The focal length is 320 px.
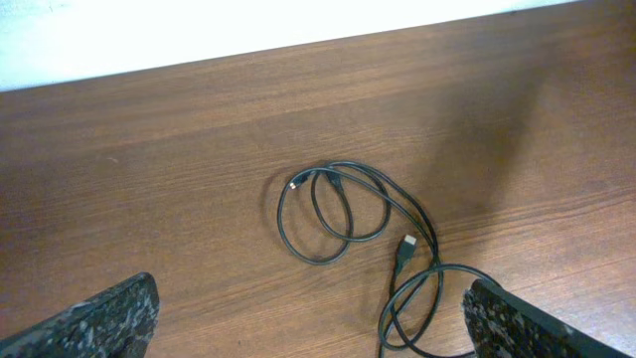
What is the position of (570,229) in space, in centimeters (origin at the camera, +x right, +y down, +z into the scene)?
(36.1, 7.1, 45.7)

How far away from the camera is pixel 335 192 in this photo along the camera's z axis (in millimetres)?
468

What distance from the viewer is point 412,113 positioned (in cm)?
53.5

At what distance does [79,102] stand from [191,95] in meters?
0.179

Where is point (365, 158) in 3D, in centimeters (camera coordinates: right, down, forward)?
(7.1, -3.2, 49.4)

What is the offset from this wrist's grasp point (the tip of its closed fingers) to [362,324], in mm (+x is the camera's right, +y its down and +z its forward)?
(54, 143, 297)

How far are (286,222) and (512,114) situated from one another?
0.420 meters

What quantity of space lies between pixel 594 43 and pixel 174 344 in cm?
88.6

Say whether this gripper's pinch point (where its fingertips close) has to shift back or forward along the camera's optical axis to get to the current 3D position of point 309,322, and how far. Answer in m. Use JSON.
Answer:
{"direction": "forward", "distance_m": 0.296}

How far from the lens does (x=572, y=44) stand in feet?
2.051

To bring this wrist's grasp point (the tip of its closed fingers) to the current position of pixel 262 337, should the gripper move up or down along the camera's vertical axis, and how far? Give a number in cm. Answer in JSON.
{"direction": "down", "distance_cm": 15.4}

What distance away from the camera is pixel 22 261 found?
0.407 m

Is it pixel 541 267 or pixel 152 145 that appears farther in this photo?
pixel 152 145

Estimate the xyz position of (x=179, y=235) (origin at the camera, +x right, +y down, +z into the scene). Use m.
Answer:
(-0.187, 0.074, 0.431)

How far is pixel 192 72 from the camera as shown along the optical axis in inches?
21.80

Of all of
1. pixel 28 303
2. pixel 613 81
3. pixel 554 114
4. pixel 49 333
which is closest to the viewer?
pixel 49 333

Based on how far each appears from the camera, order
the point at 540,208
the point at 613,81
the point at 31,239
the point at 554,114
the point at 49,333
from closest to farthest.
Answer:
the point at 49,333, the point at 31,239, the point at 540,208, the point at 554,114, the point at 613,81

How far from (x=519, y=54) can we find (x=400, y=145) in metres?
0.329

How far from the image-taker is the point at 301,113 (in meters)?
0.526

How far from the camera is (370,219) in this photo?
0.451 metres

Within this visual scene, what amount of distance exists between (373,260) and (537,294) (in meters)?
0.217

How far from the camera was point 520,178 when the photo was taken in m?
0.490

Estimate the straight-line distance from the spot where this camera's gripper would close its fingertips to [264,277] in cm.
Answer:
33.6

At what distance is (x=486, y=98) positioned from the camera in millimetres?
556

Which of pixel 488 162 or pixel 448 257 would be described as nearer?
pixel 448 257

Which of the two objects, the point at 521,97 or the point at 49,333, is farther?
the point at 521,97

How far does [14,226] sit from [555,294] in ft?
2.363
